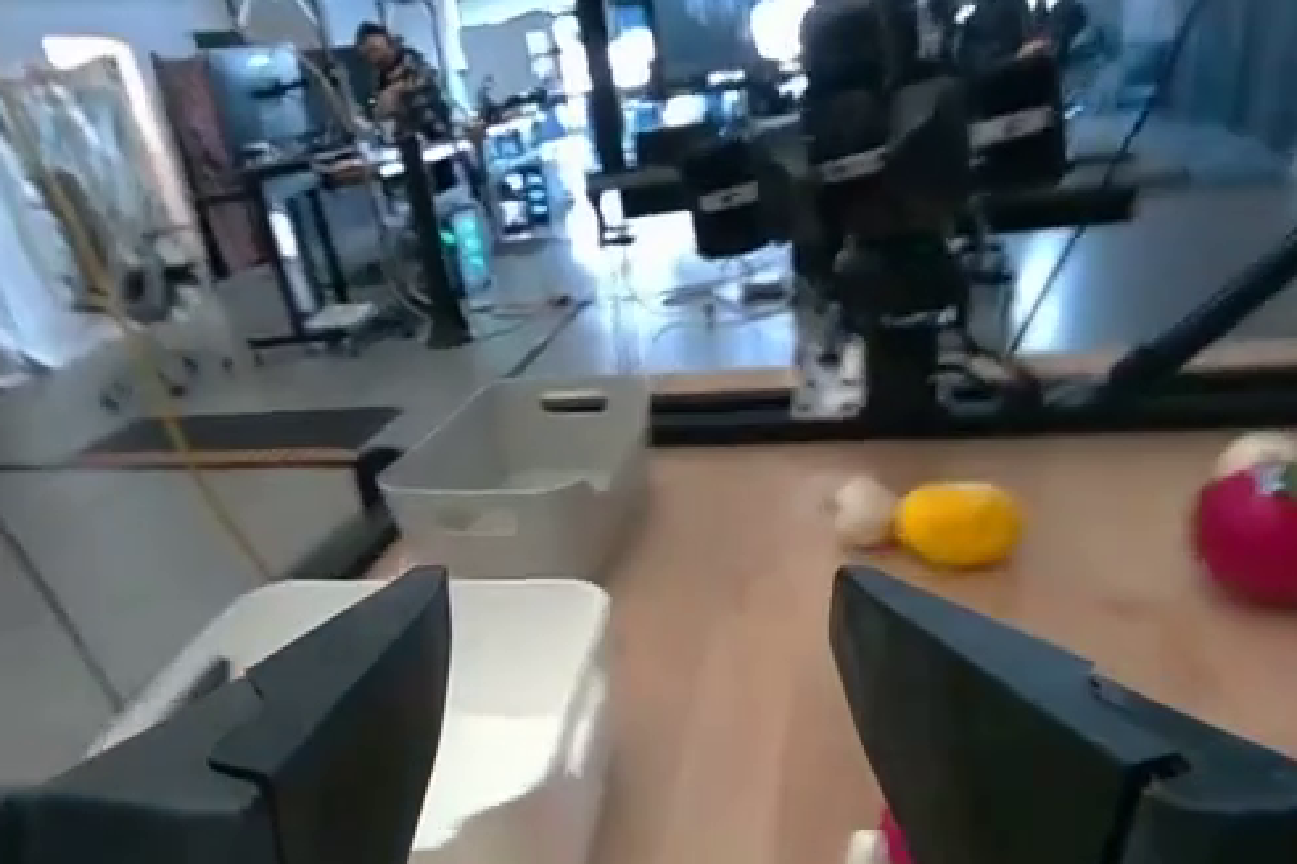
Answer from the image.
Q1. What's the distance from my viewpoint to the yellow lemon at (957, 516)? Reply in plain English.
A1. The depth is 0.478m.

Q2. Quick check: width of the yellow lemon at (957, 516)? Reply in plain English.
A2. I'd put it at 0.046m.

